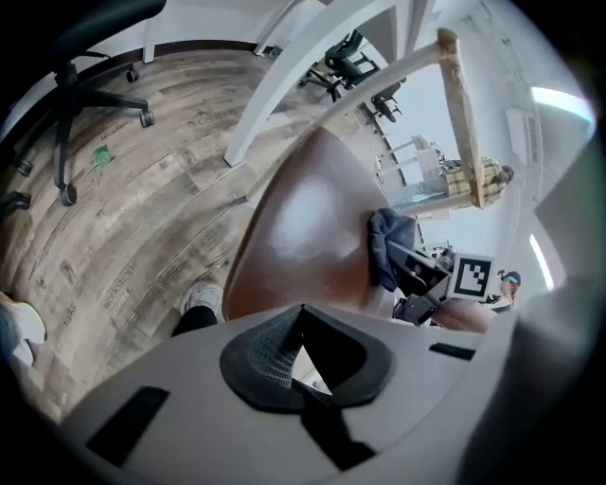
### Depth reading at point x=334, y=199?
That's 19.5 centimetres.

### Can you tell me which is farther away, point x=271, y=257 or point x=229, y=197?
Point x=229, y=197, it's more distant.

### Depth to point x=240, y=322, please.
Its depth is about 7.9 centimetres.

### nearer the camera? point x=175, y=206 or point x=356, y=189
That's point x=356, y=189.

